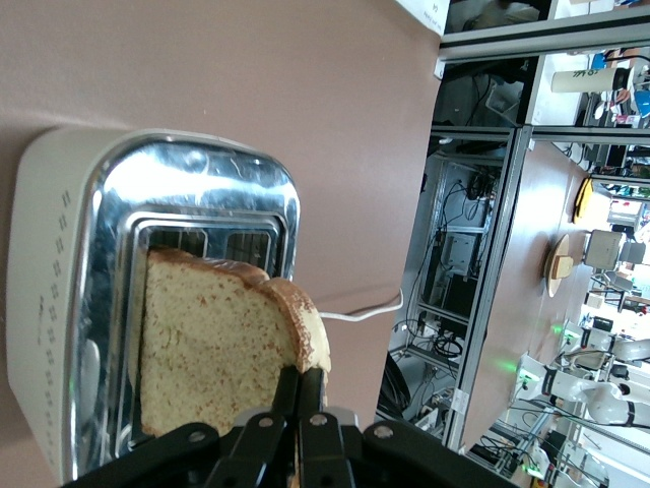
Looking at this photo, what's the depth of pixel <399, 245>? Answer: 0.766m
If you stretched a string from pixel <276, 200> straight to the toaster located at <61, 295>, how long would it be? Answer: 0.140m
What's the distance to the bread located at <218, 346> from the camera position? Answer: 0.179m
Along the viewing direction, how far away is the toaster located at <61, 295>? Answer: 0.206m
